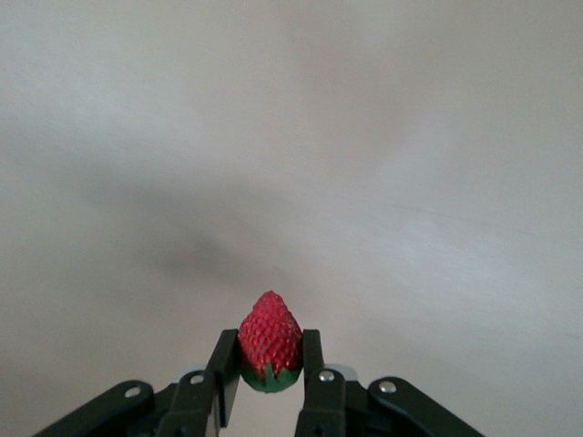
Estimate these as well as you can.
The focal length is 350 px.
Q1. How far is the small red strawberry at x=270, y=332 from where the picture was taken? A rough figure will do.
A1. around 0.14 metres

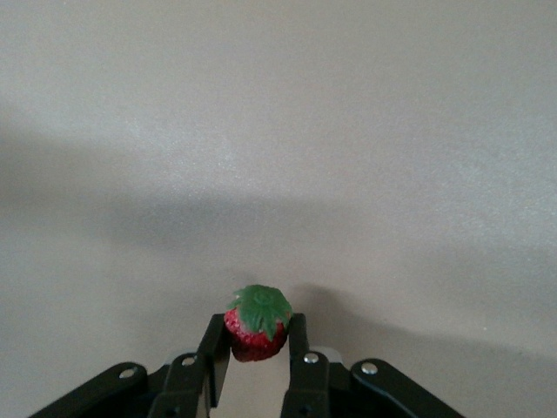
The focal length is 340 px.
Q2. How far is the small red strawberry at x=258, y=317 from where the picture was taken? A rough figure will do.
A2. around 0.14 metres

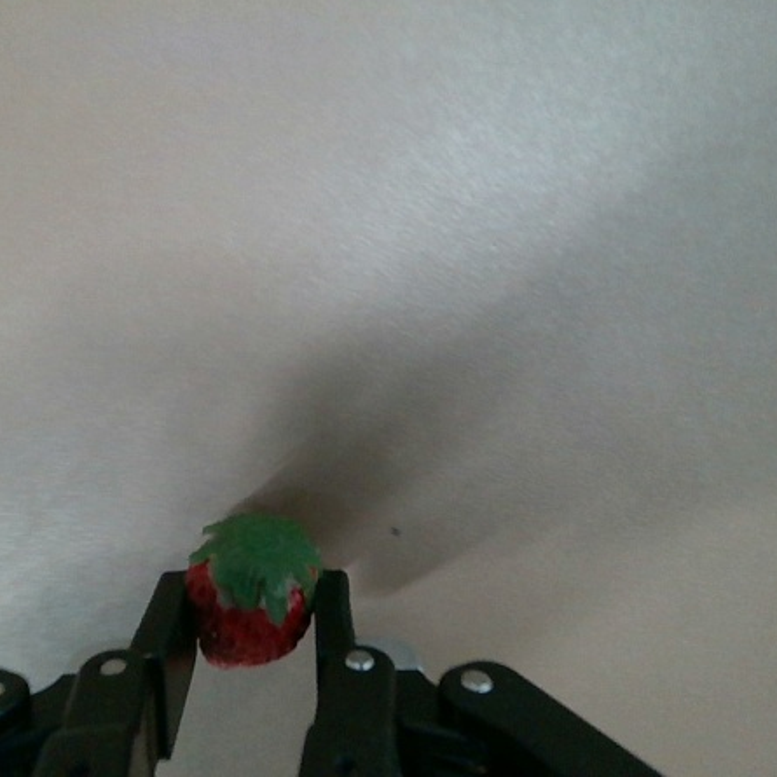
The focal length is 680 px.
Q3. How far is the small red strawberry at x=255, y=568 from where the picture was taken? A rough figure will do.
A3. around 0.14 metres

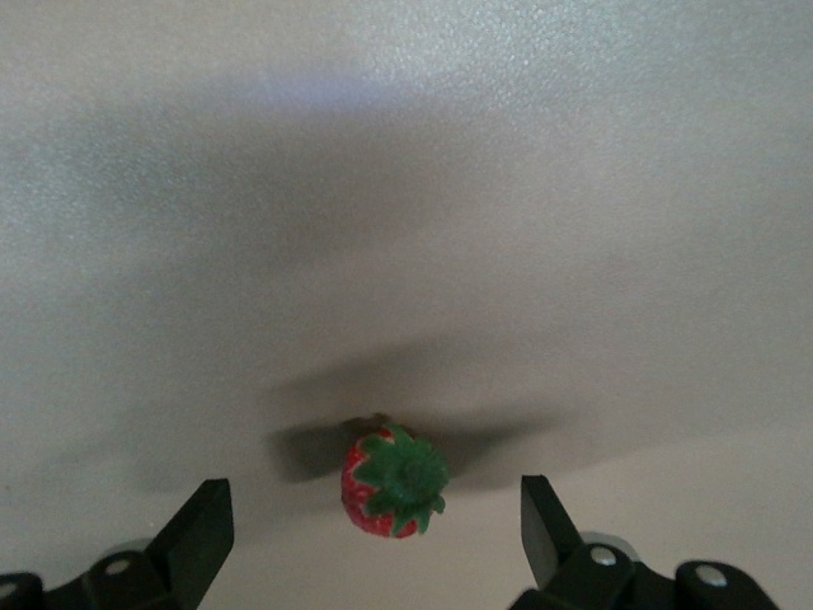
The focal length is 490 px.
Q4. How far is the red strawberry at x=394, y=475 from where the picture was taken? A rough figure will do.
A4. around 0.14 metres

